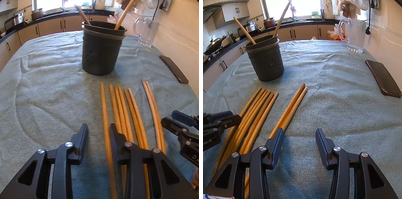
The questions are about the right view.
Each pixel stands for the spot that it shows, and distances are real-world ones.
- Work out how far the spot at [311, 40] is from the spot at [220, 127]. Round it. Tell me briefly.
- Straight line: 52 cm.
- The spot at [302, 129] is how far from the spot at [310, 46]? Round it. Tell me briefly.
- The distance is about 36 cm.
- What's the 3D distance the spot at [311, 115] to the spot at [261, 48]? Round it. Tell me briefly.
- ~16 cm
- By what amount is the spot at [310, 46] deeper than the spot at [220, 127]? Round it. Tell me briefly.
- The spot at [310, 46] is 27 cm farther back.
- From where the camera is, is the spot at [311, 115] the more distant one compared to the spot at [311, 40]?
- No.
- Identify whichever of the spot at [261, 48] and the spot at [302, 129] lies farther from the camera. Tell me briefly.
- the spot at [261, 48]
